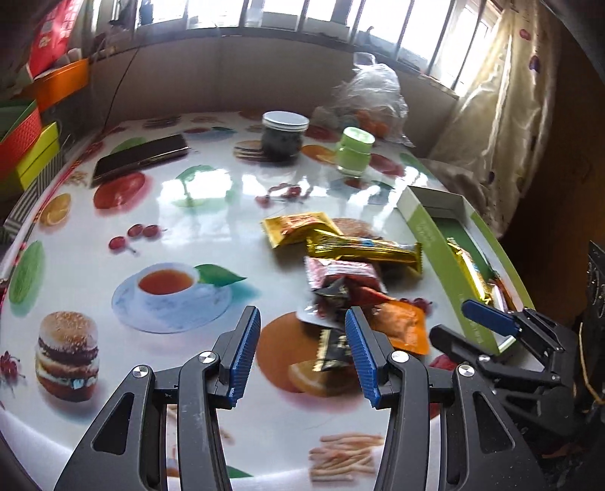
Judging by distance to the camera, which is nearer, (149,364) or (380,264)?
(149,364)

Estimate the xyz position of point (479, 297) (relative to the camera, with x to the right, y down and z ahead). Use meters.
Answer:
(0.189, 0.047, 0.189)

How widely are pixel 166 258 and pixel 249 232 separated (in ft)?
0.280

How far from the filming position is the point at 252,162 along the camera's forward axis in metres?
0.312

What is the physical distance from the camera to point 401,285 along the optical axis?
220 millimetres

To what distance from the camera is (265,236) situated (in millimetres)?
226

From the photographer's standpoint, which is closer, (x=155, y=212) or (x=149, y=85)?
(x=155, y=212)

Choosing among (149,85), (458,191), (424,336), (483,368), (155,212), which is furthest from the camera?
(458,191)

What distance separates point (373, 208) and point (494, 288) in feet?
0.665

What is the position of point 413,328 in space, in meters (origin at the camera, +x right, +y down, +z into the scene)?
(0.101, 0.067, 0.184)

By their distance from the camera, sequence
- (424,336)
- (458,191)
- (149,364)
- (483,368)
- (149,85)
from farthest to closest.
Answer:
1. (458,191)
2. (149,85)
3. (424,336)
4. (149,364)
5. (483,368)

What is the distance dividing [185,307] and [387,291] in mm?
181

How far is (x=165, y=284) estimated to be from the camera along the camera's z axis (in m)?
0.171

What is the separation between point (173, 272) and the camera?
180mm

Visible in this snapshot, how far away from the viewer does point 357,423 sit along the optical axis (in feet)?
0.435

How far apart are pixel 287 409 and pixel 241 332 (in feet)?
0.278

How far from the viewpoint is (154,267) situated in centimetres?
17.9

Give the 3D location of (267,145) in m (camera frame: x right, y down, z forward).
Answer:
(-0.050, -0.164, 0.324)

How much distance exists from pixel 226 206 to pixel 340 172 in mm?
186

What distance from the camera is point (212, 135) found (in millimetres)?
355

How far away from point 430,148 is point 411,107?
0.182 m

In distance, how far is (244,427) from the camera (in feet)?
0.391
